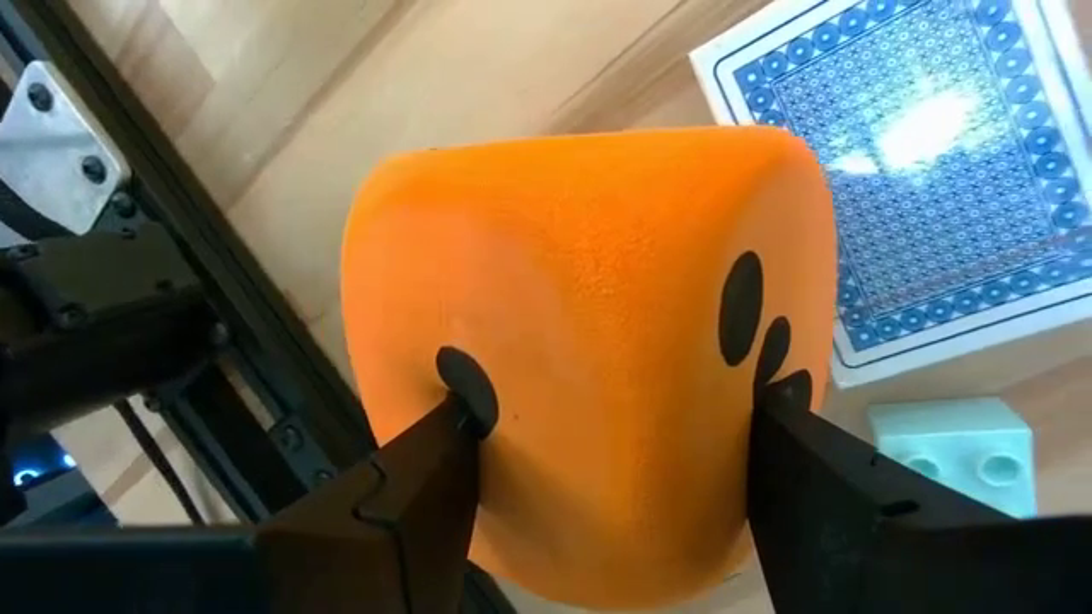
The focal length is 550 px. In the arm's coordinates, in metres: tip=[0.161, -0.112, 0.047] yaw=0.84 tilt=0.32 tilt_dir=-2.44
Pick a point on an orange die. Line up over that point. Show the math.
Orange die: at (589, 324)
Where the gripper would land: (601, 408)
Error right in the picture ≈ 0.004 m
Error up in the picture ≈ 0.028 m
Picture right, in the arm's axes = (cos(yaw), sin(yaw)) = (cos(0.84), sin(0.84)) = (0.667, 0.745)
Picture up, in the arm's axes = (-sin(yaw), cos(yaw)) = (-0.745, 0.667)
Move = error right × picture right + error up × picture up = 0.004 × (0.667, 0.745) + 0.028 × (-0.745, 0.667) = (-0.018, 0.022) m
Target = tip + move = (0.161, -0.112) + (-0.018, 0.022) = (0.143, -0.090) m
Length of the move = √((-0.018)² + 0.022²) = 0.028 m
Lined up before the move (within 0.02 m)? 0.028 ≥ 0.02, so no
